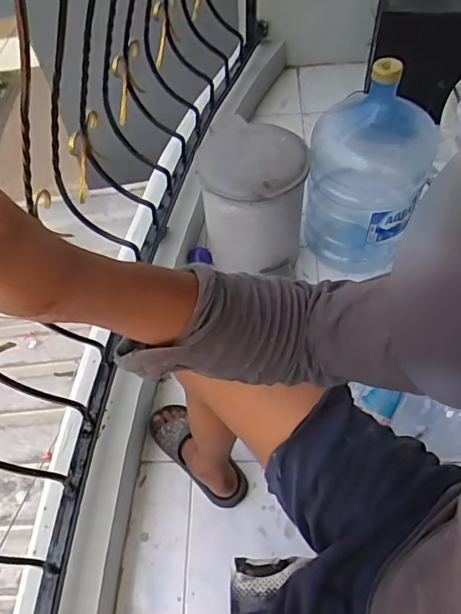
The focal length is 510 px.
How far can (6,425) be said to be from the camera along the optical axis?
7.275ft

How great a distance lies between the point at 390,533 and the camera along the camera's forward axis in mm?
514

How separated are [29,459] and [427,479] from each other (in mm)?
2036

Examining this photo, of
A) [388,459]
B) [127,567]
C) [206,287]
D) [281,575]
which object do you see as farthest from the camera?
[127,567]

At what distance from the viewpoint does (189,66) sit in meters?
1.54

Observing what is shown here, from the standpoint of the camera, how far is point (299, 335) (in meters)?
0.42

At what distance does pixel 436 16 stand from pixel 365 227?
0.68m

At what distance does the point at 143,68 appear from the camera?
127.2cm

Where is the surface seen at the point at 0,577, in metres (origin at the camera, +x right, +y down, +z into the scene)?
(-0.914, 1.074, 1.928)

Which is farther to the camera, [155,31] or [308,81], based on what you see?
[308,81]

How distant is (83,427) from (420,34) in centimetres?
136.1

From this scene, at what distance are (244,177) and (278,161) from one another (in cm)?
9.7

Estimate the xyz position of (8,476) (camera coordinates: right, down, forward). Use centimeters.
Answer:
(-98.6, 75.2, 217.6)

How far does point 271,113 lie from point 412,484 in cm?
150.6

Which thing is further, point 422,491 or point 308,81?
point 308,81

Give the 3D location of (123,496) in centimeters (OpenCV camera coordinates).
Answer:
(-21.9, 38.8, 100.9)

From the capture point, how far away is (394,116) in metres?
1.12

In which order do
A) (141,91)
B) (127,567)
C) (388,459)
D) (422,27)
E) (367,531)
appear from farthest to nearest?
(422,27) > (141,91) > (127,567) > (388,459) > (367,531)

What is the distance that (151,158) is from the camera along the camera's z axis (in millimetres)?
1392

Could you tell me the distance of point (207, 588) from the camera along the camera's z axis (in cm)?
89.8

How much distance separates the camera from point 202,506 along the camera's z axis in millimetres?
1010

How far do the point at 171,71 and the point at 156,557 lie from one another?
131.0cm

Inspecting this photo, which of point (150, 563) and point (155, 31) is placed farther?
point (155, 31)
